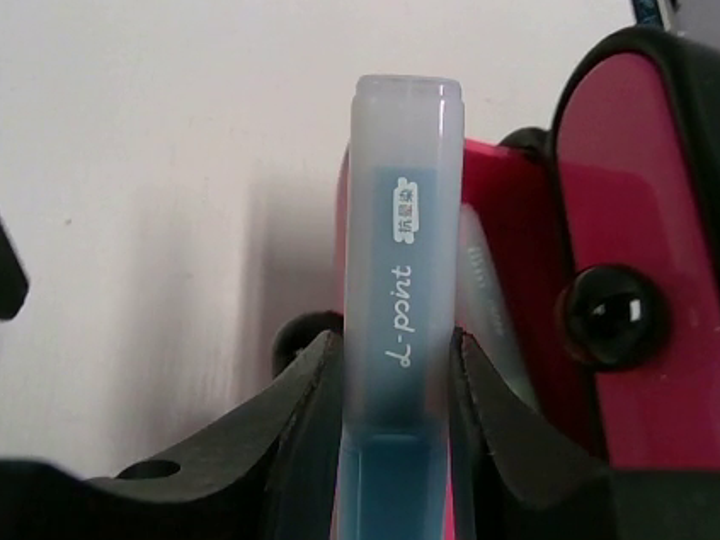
1. Which is the more faraway one, the spot at pixel (431, 12) or the spot at pixel (11, 179)?
the spot at pixel (431, 12)
2. Estimate the distance between the camera and the spot at pixel (237, 0).
approx. 371 mm
3. Which one is more distant from the lens: the spot at pixel (385, 225) or the spot at pixel (305, 11)?
the spot at pixel (305, 11)
